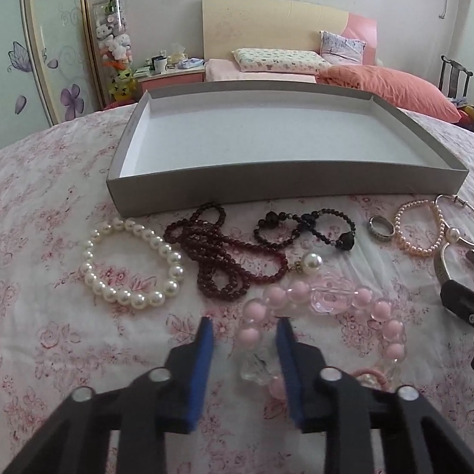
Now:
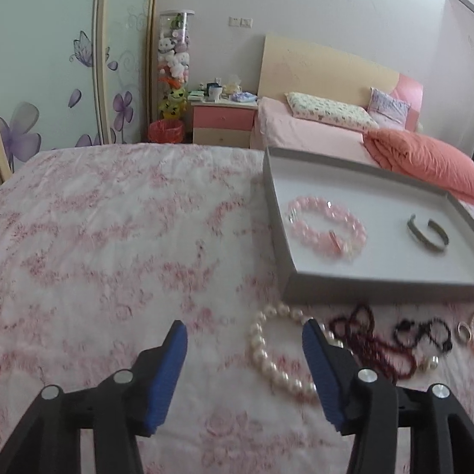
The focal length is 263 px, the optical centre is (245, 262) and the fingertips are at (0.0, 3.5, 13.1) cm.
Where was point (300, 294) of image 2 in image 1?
[134, 203]
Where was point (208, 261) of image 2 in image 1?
[72, 200]
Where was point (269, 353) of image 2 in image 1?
[96, 266]
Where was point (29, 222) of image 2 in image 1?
out of view
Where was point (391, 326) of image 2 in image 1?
[255, 223]
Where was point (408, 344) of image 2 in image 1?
[277, 241]
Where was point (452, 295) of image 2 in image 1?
[361, 185]
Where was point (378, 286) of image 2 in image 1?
[225, 174]
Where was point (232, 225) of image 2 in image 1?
[100, 165]
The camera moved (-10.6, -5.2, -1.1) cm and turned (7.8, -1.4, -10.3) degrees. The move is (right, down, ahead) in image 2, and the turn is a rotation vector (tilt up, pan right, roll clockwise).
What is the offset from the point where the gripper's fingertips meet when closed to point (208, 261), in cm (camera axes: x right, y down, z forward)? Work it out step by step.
In image 1: (72, 200)
Lens distortion: too large to triangulate
Depth by eye: about 20.9 cm
Right of the camera = (x - centre x) * depth / focal length = (208 - 245) * 20.9 / 263 = -2.9 cm
Down from the camera = (y - centre y) * depth / focal length = (261 - 262) * 20.9 / 263 = -0.1 cm
From the fingertips = (right, down, depth) - fingertips = (-2.9, -0.1, 20.9) - (0.0, 3.5, 13.1) = (-2.9, -3.6, 7.8) cm
If I closed now, would that point be between the fingertips? no
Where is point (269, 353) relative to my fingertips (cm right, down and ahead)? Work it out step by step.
In image 1: (96, 266)
Lens distortion: too large to triangulate
Depth by eye: about 16.2 cm
Right of the camera: about 1.5 cm
Down from the camera: about 5.9 cm
From the fingertips = (right, down, depth) - fingertips = (1.5, 5.9, 16.2) - (0.0, 3.5, 13.1) = (1.5, 2.4, 3.1) cm
If I closed now, would that point be between the fingertips? no
